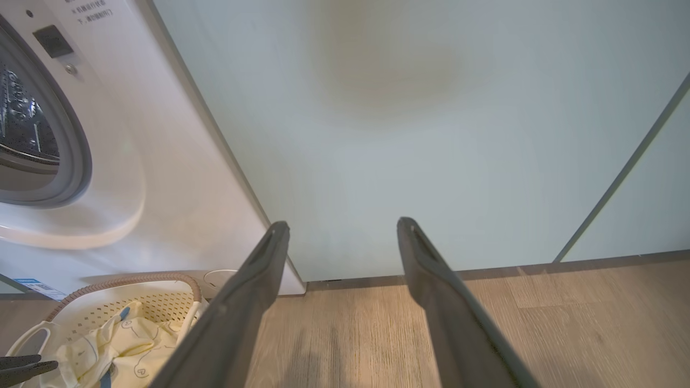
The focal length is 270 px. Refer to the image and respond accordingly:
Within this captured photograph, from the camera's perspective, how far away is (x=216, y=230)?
0.350 metres

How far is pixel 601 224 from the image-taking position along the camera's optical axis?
13.70 inches

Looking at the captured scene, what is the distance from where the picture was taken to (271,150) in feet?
0.838

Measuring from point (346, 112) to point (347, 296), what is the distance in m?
0.389

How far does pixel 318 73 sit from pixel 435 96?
9.7 centimetres

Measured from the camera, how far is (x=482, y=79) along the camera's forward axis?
0.207 meters

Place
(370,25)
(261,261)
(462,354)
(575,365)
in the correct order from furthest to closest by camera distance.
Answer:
(575,365) > (370,25) > (261,261) > (462,354)

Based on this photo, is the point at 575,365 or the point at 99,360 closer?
the point at 575,365

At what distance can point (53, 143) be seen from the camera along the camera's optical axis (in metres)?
0.285

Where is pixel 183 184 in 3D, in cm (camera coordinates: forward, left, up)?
(28.7, 17.7, 1.2)

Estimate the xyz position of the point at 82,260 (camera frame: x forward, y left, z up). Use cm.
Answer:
(41.4, 43.1, -10.7)

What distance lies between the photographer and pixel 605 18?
174mm

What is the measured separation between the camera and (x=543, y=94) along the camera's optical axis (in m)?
0.216

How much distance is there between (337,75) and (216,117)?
0.366ft

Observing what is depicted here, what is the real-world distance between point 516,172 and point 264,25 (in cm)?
27.6

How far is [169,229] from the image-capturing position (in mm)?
348

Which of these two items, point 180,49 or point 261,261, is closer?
point 261,261

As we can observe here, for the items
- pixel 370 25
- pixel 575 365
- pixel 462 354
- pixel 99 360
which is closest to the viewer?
pixel 462 354

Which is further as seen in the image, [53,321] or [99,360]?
[99,360]

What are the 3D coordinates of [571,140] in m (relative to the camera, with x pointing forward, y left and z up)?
(0.251, -0.222, 0.053)

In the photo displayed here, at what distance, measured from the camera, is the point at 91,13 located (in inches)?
6.66

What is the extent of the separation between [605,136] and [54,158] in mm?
616

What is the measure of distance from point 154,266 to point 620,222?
698mm
